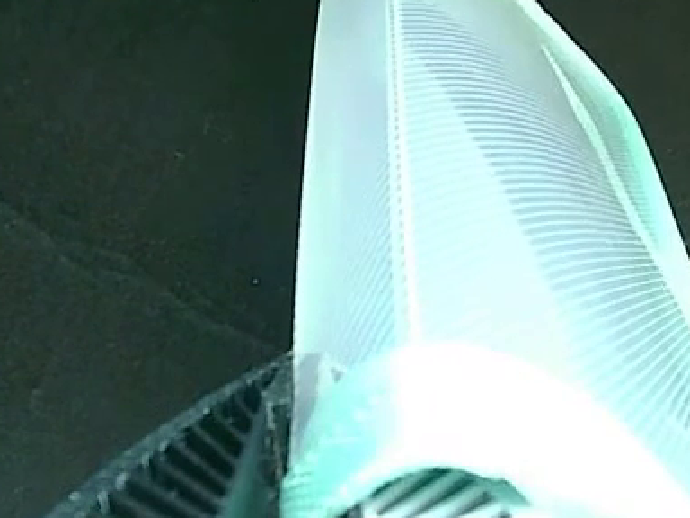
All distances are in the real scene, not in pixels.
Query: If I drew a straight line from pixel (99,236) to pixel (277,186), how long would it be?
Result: It's about 5.2 cm.
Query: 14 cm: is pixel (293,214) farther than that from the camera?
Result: yep
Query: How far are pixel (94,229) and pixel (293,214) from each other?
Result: Approximately 5.6 cm.
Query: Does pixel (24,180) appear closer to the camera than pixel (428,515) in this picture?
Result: nope
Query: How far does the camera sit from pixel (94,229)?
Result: 23.2 cm from the camera.
